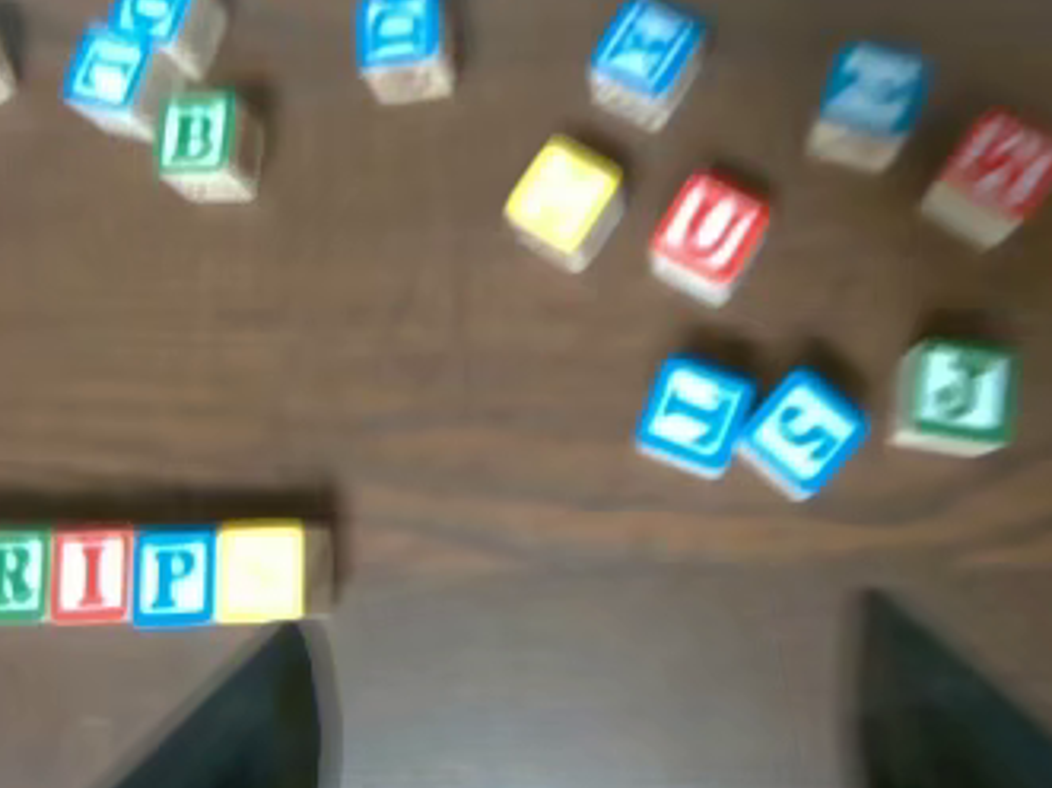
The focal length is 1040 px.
<question>Picture this frame reflected across its vertical center line. On which side of the blue block at (697, 411), left or right, does the green cube at (958, 373) land?</question>
<answer>left</answer>
<question>Were this image turned on its side counterclockwise, would the green cube at (958, 373) be shown above or below the yellow block at (570, 189)?</question>
<answer>above</answer>
